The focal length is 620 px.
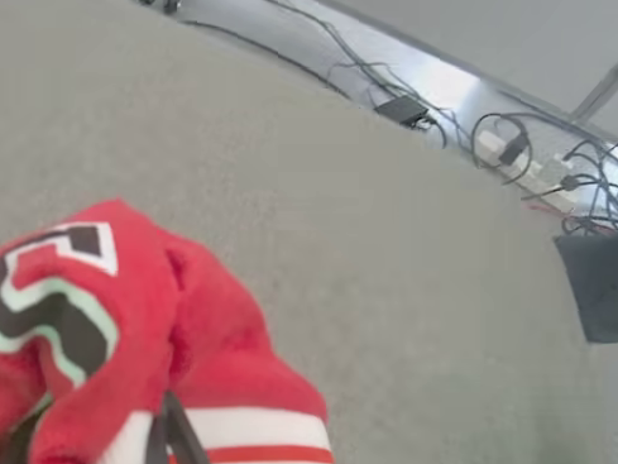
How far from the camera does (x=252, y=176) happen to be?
0.397 m

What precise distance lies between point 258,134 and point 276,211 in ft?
0.278

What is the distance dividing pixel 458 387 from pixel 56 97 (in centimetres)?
27.7

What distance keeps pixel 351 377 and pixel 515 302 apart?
6.45 inches

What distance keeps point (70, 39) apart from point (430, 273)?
0.939 ft

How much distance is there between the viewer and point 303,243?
36.8cm

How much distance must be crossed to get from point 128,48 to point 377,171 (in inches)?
7.83

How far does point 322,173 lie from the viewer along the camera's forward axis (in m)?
0.440

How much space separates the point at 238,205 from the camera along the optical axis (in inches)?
14.38

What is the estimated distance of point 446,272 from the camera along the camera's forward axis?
0.419 m

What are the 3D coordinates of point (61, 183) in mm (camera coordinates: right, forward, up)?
(-124, 305, 26)

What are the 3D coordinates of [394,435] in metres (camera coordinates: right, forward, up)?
(0.037, 0.291, -0.091)

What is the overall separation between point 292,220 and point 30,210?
6.14 inches

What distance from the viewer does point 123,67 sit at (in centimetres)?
43.0

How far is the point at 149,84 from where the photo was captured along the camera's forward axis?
42.9 centimetres

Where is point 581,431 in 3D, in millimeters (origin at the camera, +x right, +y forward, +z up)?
(138, 366, -105)

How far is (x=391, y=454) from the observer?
0.281 m

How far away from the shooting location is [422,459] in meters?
0.290
